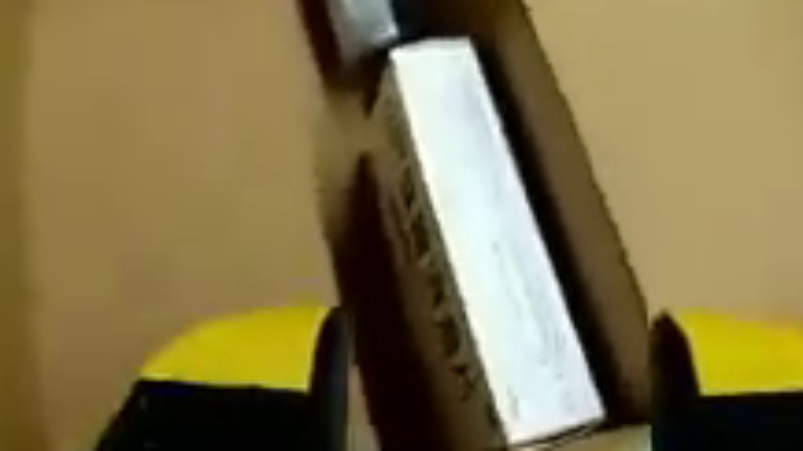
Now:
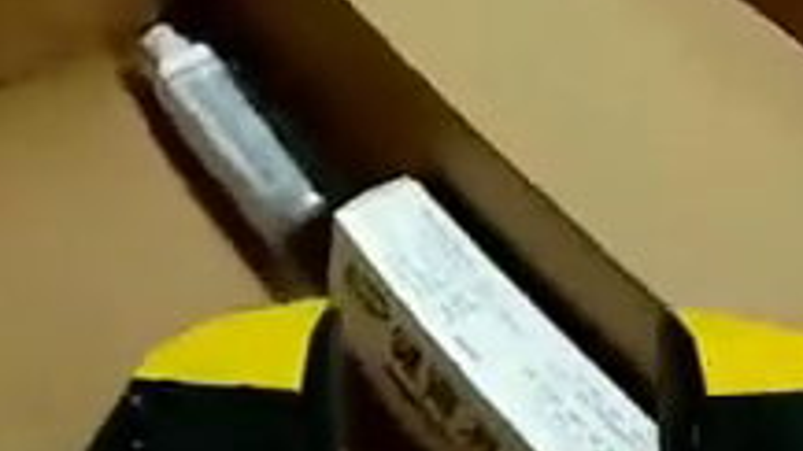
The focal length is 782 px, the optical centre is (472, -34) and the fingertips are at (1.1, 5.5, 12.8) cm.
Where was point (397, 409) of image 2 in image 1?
[389, 234]
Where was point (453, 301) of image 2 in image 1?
[457, 158]
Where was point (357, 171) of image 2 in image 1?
[431, 17]
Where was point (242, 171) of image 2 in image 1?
out of view
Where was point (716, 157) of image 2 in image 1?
[738, 123]
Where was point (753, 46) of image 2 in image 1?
out of view
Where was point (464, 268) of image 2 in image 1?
[478, 132]
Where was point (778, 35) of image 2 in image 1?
out of view
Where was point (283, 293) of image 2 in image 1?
[338, 103]
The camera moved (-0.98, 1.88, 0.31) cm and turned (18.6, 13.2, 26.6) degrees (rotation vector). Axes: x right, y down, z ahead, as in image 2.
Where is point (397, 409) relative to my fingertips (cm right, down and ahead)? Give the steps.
Match in image 1: (389, 234)
Lens distortion: too large to triangulate
Estimated depth ≈ 19.4 cm
Right of the camera ≈ -2.1 cm
Down from the camera ≈ 12.5 cm
From the fingertips = (right, down, depth) - fingertips = (-2.1, 12.5, 19.4) - (1.1, 5.5, 12.8) = (-3.2, 7.0, 6.6) cm
Between the fingers? no
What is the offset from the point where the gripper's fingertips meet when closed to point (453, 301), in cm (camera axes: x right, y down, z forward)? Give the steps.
Match in image 1: (457, 158)
Lens distortion: too large to triangulate
Estimated depth ≈ 17.0 cm
Right of the camera ≈ -0.5 cm
Down from the camera ≈ 7.8 cm
From the fingertips = (right, down, depth) - fingertips = (-0.5, 7.8, 17.0) - (1.1, 5.5, 12.8) = (-1.6, 2.3, 4.2) cm
Between the fingers? no
